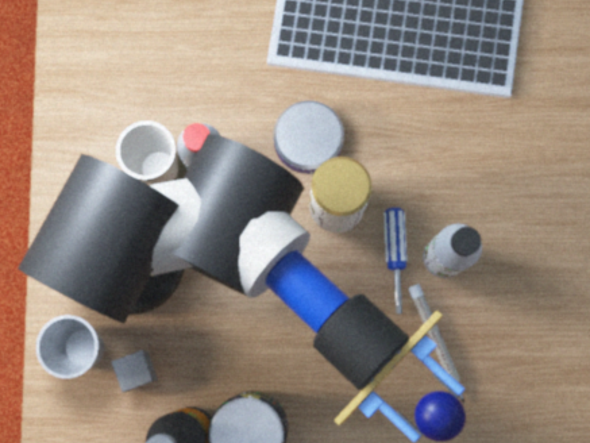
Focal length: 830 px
depth reading for the can at (308, 135) = 1.002 m
true distance the can at (308, 135) to pixel (477, 53) = 0.234 m
range to the jar at (249, 432) = 0.842 m
pixel (10, 241) or pixel (477, 53) in front = Pixel (477, 53)
